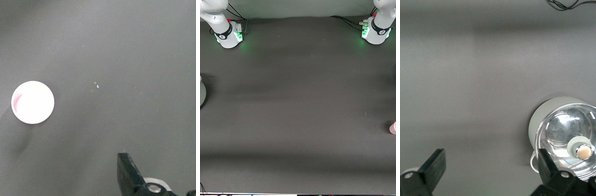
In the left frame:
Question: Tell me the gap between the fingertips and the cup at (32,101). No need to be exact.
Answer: 0.30 meters

